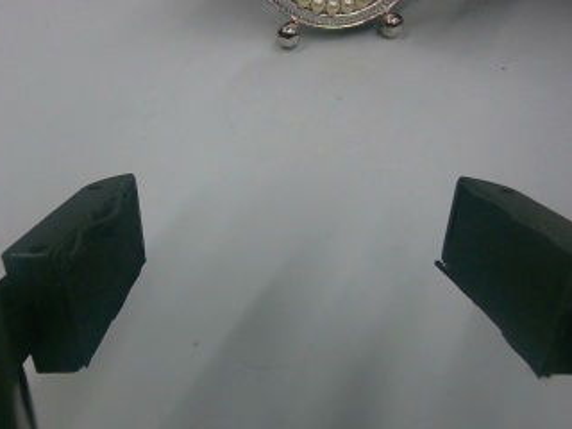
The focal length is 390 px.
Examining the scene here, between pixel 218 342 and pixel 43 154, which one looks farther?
pixel 43 154

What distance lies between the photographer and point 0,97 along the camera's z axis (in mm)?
200

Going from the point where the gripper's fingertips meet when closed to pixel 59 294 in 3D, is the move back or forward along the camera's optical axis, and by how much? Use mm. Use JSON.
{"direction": "back", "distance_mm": 43}

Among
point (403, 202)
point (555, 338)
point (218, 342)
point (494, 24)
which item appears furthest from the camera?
point (494, 24)

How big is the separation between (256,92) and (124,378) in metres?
0.141

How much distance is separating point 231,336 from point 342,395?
3.9 centimetres

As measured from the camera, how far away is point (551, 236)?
7.3cm

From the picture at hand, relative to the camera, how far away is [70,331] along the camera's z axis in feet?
0.221

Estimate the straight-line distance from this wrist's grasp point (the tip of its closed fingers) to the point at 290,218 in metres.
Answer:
0.045

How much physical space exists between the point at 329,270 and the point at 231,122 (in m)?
0.088

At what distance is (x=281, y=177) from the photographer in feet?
0.539

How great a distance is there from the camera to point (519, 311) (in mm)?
81

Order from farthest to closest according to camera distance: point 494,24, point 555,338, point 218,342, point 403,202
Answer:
point 494,24
point 403,202
point 218,342
point 555,338

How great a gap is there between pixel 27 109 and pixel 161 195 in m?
0.099

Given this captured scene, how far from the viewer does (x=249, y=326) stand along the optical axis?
12.9 cm

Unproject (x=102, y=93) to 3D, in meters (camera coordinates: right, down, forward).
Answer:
(-0.096, -0.063, 0.199)

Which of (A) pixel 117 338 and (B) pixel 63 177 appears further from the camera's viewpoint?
(B) pixel 63 177

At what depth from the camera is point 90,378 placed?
12.1 cm

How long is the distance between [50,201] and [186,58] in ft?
0.349

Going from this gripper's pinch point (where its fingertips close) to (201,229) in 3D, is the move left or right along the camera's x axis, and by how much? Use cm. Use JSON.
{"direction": "left", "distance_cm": 3.3}

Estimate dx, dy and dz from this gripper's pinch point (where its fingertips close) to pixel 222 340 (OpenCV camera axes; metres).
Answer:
(-0.021, 0.046, 0.019)

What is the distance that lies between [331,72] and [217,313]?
13.6 centimetres

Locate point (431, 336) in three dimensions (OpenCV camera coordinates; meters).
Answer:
(0.047, 0.039, 0.126)

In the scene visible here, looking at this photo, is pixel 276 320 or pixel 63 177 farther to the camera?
pixel 63 177

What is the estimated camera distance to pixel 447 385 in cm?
11.8

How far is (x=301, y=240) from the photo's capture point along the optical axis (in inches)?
5.80

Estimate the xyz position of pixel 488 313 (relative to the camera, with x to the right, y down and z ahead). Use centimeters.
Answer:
(4.5, 2.2, 8.8)
